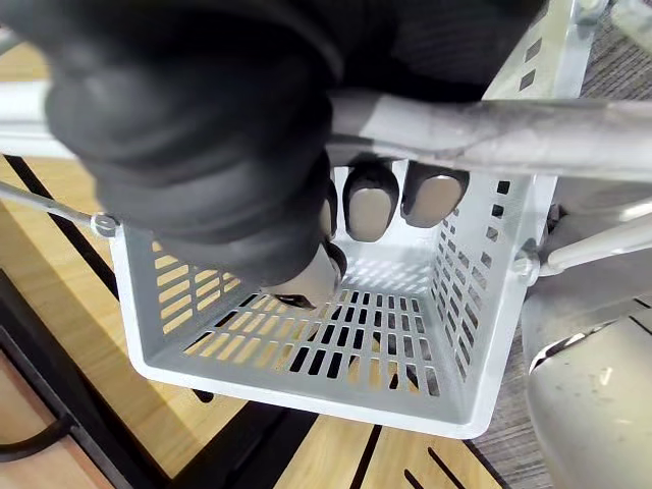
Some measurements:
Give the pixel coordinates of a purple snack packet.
I can't find the purple snack packet in this picture.
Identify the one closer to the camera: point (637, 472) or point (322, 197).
Point (322, 197)
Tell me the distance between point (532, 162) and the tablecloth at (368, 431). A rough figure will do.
I'd need a view that shows the tablecloth, and this one doesn't.
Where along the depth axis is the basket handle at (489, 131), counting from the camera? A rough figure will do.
63 mm
